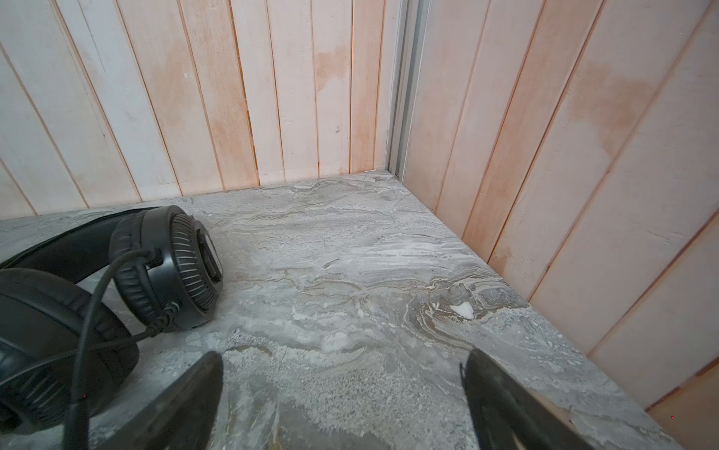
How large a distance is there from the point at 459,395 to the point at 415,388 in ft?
0.105

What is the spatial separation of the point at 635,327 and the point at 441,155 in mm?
295

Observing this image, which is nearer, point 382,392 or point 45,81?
point 382,392

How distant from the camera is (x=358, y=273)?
0.284 metres

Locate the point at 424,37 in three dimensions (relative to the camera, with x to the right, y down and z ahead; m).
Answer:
(0.139, -0.283, 0.417)

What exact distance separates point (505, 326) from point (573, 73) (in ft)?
0.782

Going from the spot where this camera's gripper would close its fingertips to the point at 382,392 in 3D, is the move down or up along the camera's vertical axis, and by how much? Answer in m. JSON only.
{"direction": "down", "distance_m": 0.071}

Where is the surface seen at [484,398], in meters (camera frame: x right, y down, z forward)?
(0.049, 0.057, 0.085)

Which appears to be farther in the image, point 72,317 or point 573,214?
point 573,214

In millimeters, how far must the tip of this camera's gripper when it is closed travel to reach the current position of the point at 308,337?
140

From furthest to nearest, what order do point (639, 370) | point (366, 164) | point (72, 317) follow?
point (366, 164)
point (639, 370)
point (72, 317)

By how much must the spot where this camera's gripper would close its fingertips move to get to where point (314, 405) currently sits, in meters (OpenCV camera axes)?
(-0.019, 0.075, 0.088)

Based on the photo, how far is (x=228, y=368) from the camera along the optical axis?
0.663 feet

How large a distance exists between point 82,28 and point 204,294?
393 mm

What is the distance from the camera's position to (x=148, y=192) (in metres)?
0.440

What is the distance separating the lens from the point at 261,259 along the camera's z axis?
30.1 centimetres

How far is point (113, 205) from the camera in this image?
1.286 feet

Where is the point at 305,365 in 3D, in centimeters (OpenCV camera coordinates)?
(-2.9, 11.1, 20.4)

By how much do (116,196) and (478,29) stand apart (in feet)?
1.988

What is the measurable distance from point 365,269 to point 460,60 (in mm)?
315

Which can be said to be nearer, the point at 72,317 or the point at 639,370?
the point at 72,317

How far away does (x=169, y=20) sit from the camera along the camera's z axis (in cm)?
35.1

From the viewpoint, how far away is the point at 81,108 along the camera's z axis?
1.195 ft

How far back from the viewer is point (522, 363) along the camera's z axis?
0.207 meters

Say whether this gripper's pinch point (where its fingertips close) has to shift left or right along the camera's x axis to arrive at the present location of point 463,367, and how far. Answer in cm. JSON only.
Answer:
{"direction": "right", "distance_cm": 10.0}

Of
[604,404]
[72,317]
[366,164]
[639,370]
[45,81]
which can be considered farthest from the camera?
[366,164]

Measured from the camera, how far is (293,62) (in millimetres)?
418
